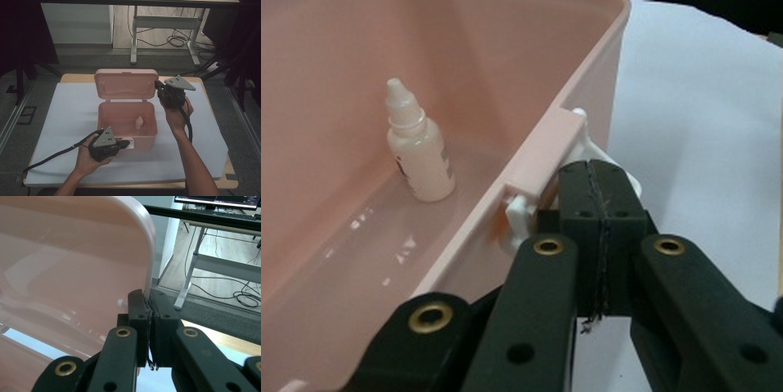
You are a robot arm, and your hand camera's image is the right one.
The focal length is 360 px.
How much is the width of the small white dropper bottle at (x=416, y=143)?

30 millimeters

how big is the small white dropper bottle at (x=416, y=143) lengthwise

80 millimeters

